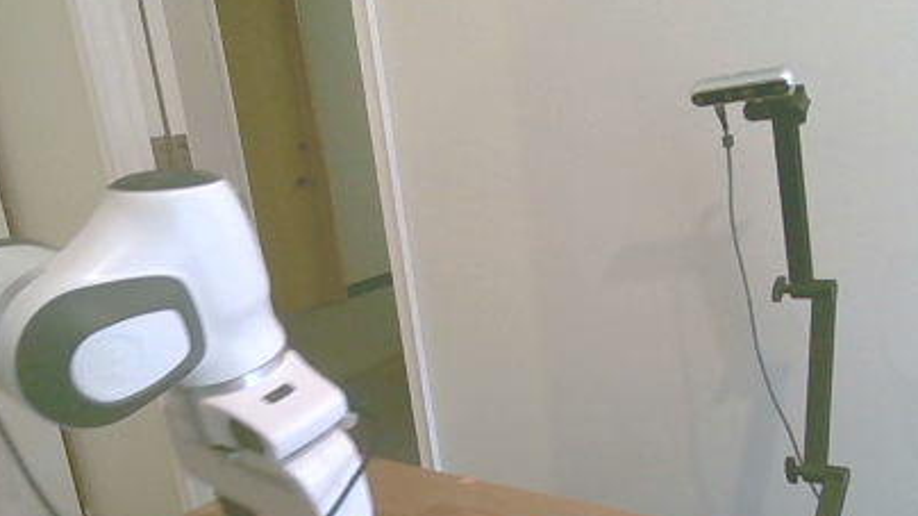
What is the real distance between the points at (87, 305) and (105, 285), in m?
0.017
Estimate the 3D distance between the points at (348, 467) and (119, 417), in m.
0.149
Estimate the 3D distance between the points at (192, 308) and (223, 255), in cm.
4.1
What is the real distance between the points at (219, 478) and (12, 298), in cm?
22.1
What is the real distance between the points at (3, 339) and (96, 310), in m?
0.059
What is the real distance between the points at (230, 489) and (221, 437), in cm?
9.4
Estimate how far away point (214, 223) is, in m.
0.550
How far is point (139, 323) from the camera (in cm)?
51.1
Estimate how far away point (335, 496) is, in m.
0.586
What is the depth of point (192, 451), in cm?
69.0
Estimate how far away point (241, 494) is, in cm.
66.3
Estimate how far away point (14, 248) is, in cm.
58.8
